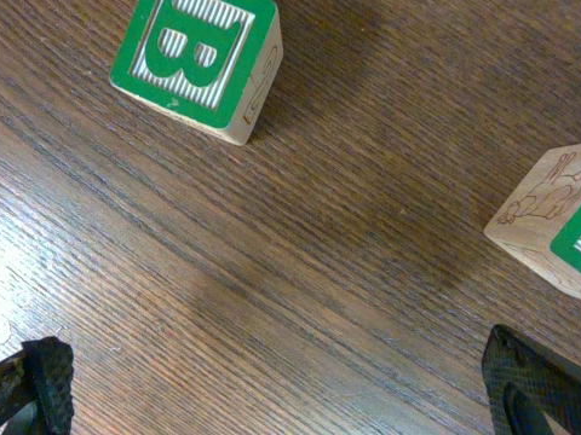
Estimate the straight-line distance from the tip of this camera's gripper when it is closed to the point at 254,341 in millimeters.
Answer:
29

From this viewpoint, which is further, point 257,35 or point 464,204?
point 464,204

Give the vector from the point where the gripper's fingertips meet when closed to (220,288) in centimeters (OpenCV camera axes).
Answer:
(-1.5, -1.2, 2.8)

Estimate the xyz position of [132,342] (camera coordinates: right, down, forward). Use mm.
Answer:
(-51, 41, 124)

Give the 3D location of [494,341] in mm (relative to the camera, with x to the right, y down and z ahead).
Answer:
(44, 27, 87)

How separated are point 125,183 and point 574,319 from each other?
143mm

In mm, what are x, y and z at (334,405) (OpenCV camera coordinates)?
(14, 59, 123)

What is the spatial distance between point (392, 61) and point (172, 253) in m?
0.089

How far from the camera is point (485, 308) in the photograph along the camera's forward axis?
12.1 centimetres

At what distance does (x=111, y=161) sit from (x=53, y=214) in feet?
0.086

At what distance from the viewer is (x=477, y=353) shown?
0.288ft

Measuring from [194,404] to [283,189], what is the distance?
2.95 inches

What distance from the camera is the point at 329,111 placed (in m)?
0.120

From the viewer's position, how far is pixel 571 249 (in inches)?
3.36

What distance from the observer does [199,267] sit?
0.122 metres

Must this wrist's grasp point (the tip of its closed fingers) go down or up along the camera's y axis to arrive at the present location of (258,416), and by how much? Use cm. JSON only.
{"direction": "down", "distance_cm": 2.9}

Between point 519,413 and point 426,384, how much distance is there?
0.048 metres

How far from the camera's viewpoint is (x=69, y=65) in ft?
0.397

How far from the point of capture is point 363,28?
0.118 metres

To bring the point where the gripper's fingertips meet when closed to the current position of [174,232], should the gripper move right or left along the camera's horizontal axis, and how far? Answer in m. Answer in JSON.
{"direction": "left", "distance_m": 0.030}

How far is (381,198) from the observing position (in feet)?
0.395

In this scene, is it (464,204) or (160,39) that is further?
(464,204)

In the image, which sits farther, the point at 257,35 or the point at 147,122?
the point at 147,122

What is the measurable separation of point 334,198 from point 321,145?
0.055 feet

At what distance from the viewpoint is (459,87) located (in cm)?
11.8
